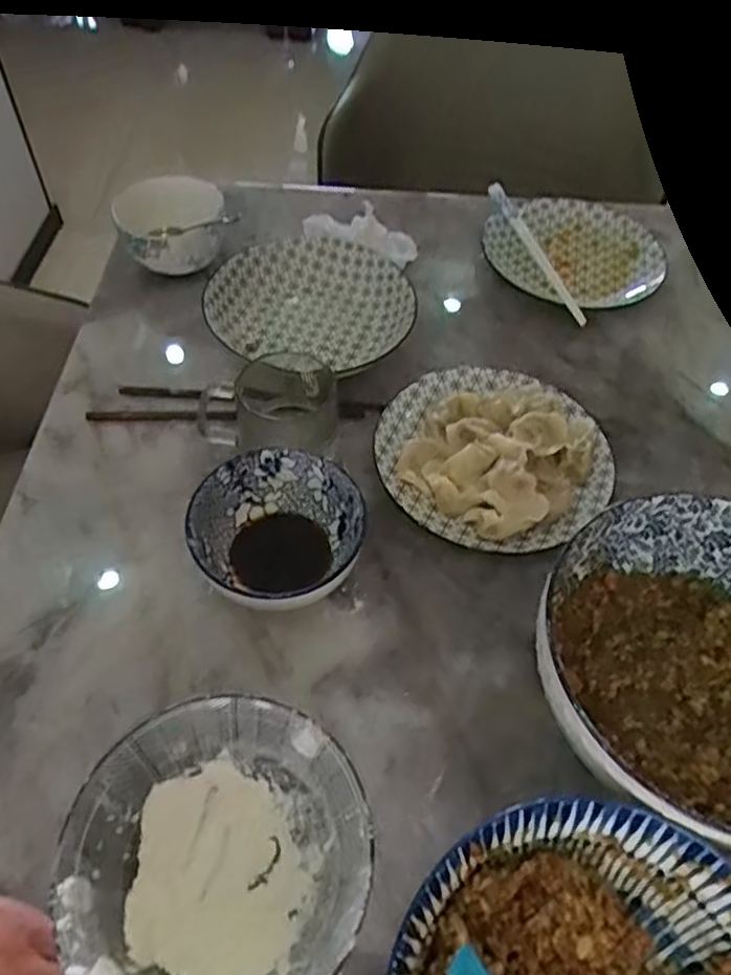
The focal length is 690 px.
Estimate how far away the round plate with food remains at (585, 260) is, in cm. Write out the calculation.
Opposite edges: (481, 234), (667, 273)
True size ≈ 21.7 cm
Size in pixels = √((667 − 481)² + (273 − 234)²) = 190 px
Distance = focal length × true size / size in pixels = 690 × 21.7 / 190 = 78.8 cm
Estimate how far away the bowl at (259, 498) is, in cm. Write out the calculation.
Opposite edges: (184, 526), (366, 526)
True size ≈ 13.6 cm
Size in pixels = 366 − 184 = 182 px
Distance = focal length × true size / size in pixels = 690 × 13.6 / 182 = 51.6 cm
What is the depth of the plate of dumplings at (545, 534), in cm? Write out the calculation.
Opposite edges: (374, 460), (614, 460)
True size ≈ 20.6 cm
Size in pixels = 614 − 374 = 240 px
Distance = focal length × true size / size in pixels = 690 × 20.6 / 240 = 59.2 cm
